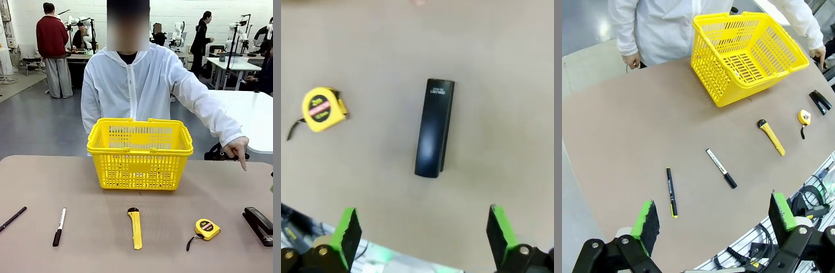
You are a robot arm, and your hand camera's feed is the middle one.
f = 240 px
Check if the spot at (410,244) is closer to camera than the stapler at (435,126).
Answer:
No
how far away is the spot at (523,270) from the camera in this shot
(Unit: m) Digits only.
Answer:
0.076
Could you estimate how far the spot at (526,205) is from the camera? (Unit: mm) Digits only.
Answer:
302
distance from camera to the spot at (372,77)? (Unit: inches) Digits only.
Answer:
12.1
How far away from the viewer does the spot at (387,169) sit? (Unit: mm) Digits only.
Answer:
329
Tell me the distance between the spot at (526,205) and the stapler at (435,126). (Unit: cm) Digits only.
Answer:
17.9
